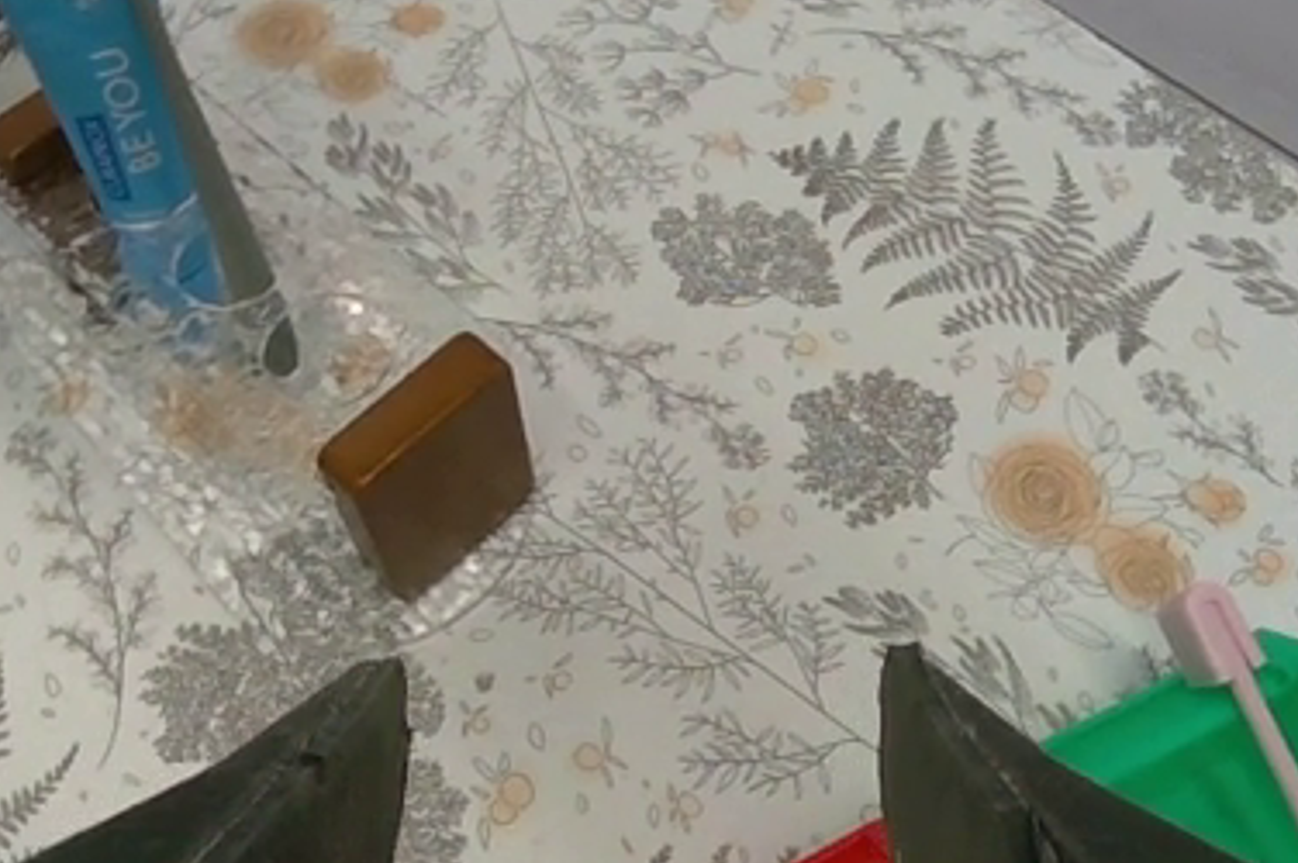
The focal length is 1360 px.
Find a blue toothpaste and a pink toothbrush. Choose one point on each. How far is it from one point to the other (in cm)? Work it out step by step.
Blue toothpaste: at (67, 1), depth ≈ 36.5 cm
Pink toothbrush: at (1216, 647), depth ≈ 37.0 cm
Difference across the image ≈ 35.9 cm
Depth difference = 37.0 - 36.5 = 0.5 cm
Distance = sqrt(difference across the image^2 + depth difference^2) = sqrt(35.9^2 + 0.5^2) = 35.9 cm
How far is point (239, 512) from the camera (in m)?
0.456
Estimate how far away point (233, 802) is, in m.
0.101
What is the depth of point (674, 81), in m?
0.544
